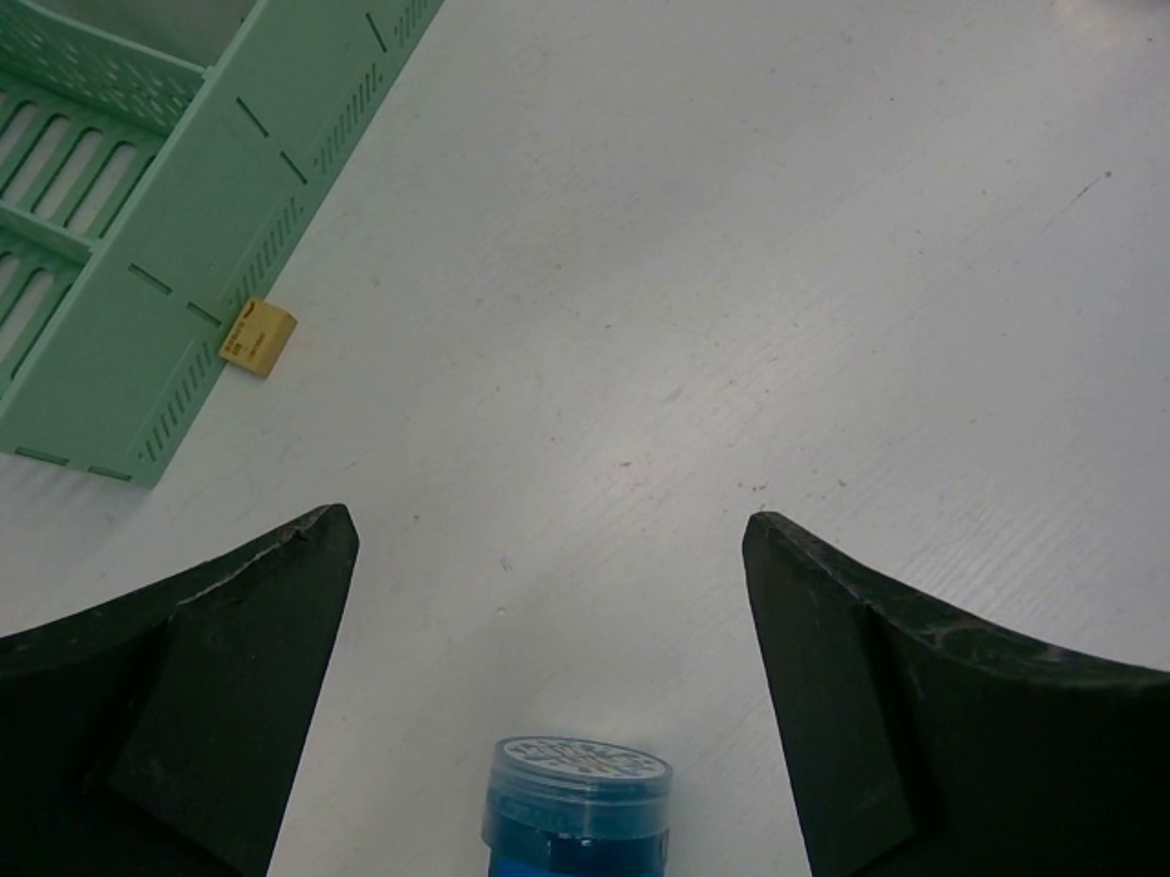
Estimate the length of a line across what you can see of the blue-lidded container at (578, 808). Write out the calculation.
Physical size ≈ 6.0 cm
Edges: (487, 806), (668, 806)
Apparent size = 668 - 487 = 181 px
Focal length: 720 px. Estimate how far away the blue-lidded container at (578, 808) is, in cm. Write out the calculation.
Distance from the camera = focal length × physical size / apparent size = 720 × 6.0 / 181 = 23.9 cm
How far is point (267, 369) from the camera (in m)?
0.34
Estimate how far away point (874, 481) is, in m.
0.29
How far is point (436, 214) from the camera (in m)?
0.35
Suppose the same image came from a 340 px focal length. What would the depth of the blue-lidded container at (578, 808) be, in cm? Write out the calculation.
Distance from the camera = focal length × physical size / apparent size = 340 × 6.0 / 181 = 11.3 cm
